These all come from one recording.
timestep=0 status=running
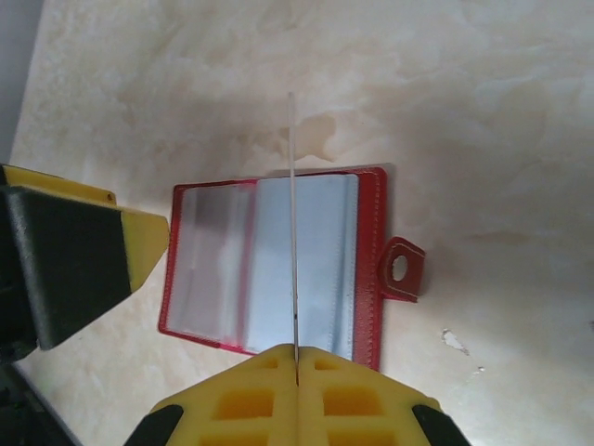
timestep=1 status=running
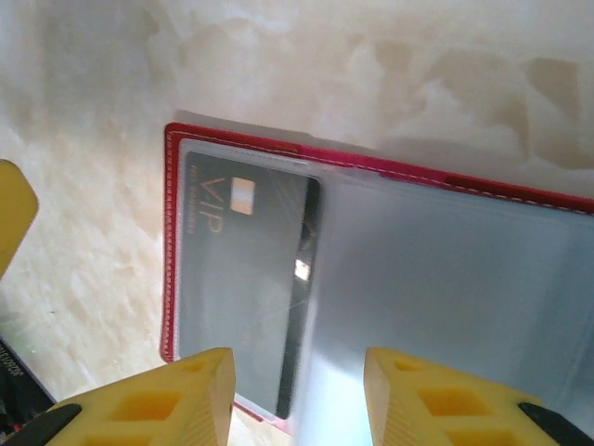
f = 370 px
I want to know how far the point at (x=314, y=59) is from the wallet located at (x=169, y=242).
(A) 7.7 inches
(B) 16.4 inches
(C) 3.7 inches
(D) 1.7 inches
(C) 3.7 inches
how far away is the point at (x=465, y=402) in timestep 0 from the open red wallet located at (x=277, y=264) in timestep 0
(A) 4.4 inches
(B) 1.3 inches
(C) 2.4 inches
(A) 4.4 inches
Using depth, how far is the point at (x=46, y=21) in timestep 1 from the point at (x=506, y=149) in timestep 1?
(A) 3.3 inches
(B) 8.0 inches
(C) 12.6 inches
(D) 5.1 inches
(B) 8.0 inches
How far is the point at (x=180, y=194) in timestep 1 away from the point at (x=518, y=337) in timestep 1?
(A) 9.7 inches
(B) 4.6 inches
(B) 4.6 inches
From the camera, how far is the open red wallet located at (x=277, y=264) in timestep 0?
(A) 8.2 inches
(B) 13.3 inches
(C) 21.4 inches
(A) 8.2 inches
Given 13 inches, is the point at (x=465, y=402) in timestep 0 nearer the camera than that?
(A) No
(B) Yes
(B) Yes
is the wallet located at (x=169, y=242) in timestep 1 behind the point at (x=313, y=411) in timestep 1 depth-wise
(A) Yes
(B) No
(A) Yes
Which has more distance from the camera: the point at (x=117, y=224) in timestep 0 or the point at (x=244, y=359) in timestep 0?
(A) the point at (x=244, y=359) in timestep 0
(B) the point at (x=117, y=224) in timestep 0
(A) the point at (x=244, y=359) in timestep 0
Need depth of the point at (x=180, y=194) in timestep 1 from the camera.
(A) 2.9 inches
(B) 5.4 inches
(B) 5.4 inches
